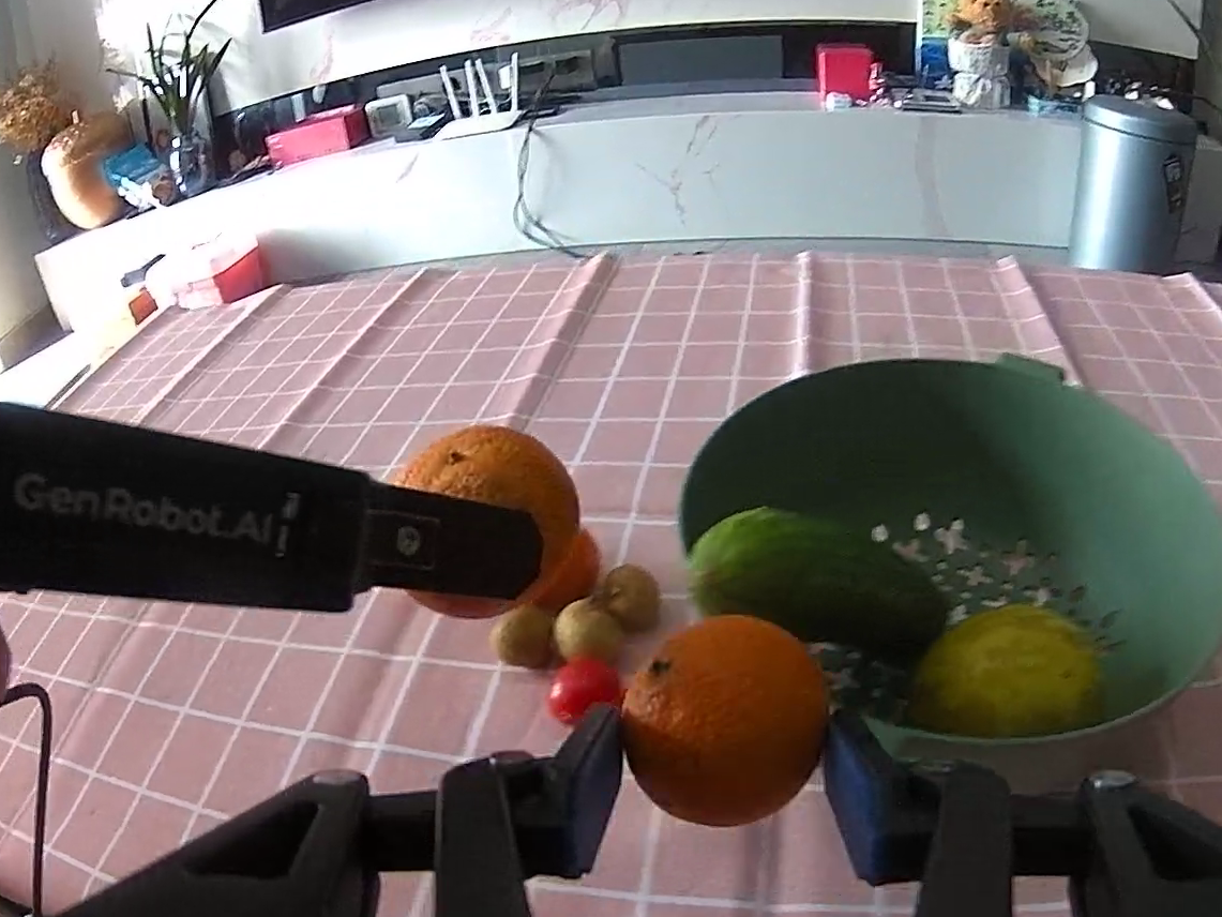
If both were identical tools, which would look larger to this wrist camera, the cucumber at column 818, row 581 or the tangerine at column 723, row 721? The tangerine
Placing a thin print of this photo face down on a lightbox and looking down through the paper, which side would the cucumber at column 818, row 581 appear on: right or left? Left
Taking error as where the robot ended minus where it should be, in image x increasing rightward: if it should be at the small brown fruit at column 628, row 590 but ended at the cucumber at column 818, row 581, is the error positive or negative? Positive
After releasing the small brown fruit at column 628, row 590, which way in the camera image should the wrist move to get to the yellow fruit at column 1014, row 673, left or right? Right
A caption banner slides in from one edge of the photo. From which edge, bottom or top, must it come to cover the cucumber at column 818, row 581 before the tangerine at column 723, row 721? Top
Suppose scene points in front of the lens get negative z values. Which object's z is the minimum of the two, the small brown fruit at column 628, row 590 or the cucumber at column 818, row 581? The small brown fruit
